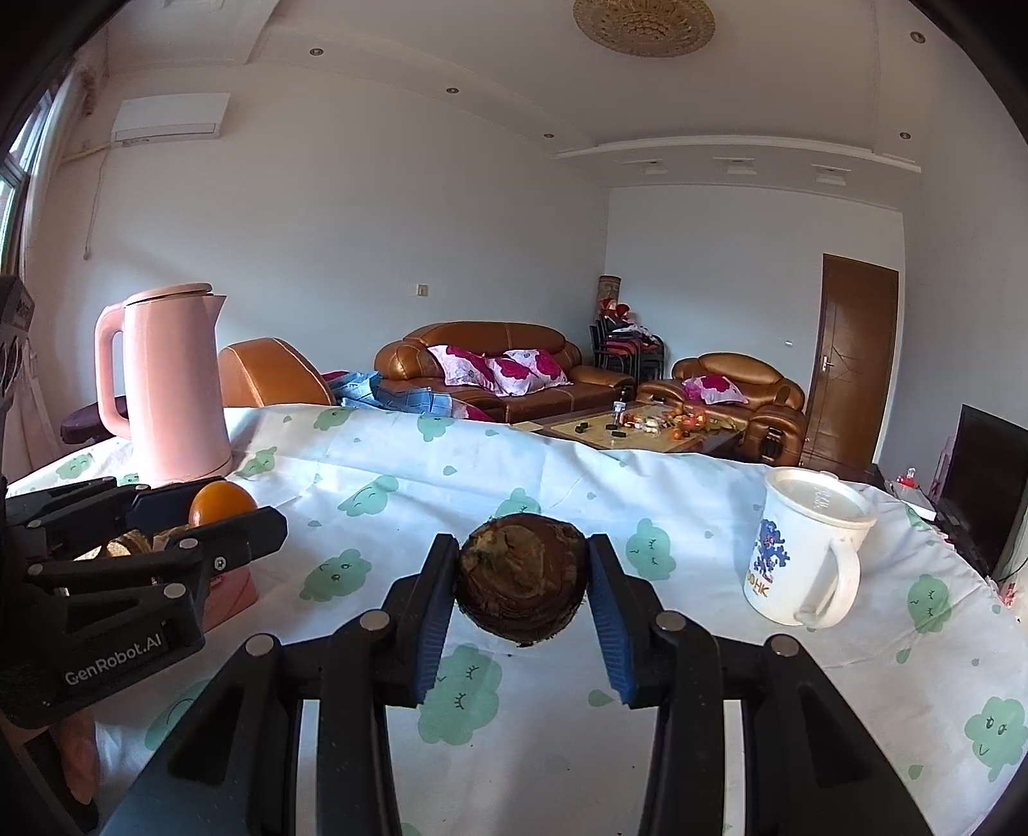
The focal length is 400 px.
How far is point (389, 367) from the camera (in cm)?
252.5
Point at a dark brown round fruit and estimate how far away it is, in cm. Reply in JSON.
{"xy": [522, 573], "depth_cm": 10.1}
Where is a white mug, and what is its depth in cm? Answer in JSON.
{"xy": [804, 564], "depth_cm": 20.4}
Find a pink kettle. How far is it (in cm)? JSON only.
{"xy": [180, 425], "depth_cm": 31.1}
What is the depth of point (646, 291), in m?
4.139
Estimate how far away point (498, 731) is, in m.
0.153
